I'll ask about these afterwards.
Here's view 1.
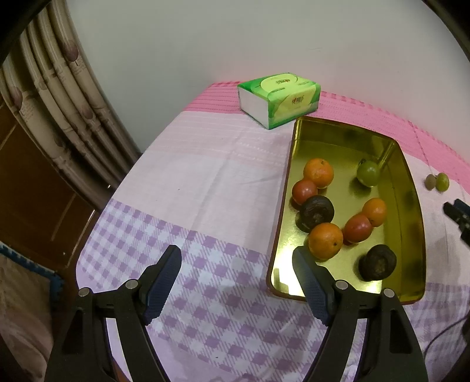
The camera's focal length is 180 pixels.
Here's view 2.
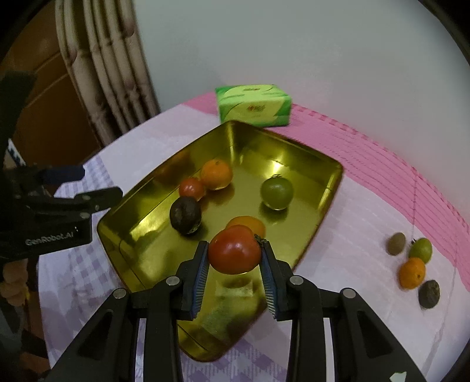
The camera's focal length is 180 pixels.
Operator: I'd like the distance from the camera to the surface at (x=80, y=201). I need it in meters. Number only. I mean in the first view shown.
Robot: 0.74
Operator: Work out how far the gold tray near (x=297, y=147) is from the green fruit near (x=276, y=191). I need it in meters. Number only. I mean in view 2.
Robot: 0.07
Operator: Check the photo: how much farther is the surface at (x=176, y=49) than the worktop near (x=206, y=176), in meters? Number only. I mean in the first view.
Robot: 0.13
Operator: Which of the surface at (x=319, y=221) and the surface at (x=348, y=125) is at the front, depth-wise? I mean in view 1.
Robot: surface at (x=319, y=221)
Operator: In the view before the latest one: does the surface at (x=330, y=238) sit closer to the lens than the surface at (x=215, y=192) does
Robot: yes
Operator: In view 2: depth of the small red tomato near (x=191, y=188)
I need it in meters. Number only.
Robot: 0.20
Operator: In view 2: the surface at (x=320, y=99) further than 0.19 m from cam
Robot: yes
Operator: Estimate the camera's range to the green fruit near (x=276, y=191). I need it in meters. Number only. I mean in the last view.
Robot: 0.18
